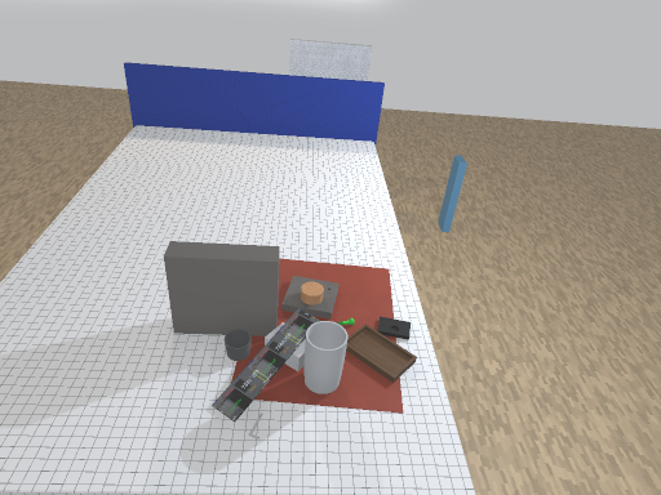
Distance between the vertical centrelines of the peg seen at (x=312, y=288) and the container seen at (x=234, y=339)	0.22 m
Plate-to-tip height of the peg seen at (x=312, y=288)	0.03 m
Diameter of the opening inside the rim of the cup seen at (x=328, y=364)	0.07 m
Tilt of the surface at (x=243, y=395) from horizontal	14 degrees
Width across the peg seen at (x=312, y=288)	0.05 m
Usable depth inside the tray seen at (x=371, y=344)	0.01 m
